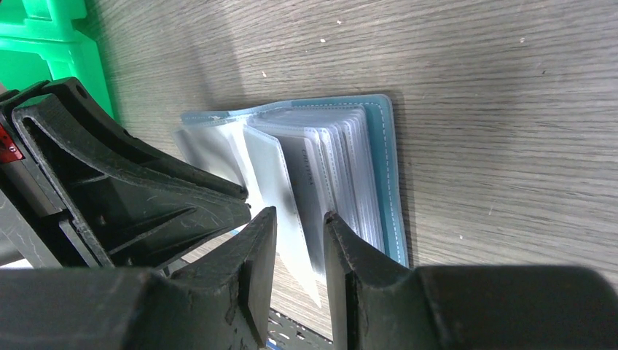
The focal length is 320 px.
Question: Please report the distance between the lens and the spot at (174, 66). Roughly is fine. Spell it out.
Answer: Twenty-three centimetres

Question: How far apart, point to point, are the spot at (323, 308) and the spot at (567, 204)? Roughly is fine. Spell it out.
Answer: Eighteen centimetres

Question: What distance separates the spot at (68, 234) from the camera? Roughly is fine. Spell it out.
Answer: Fourteen centimetres

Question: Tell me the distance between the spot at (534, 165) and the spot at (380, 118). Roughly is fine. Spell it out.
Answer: Six centimetres

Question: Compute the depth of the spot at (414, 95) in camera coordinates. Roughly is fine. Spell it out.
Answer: Thirteen centimetres

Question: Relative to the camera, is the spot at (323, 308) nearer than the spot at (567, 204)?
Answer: No

